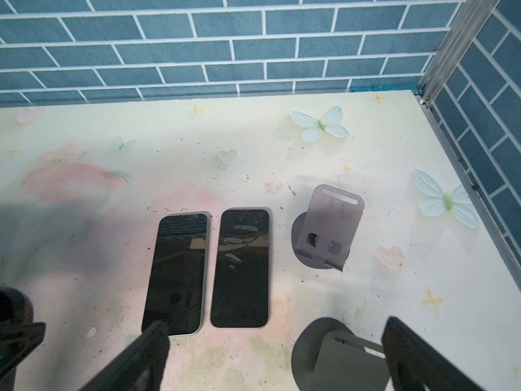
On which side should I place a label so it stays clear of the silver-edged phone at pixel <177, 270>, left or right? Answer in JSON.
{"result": "right"}

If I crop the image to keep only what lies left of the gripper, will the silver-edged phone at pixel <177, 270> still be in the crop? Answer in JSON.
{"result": "yes"}

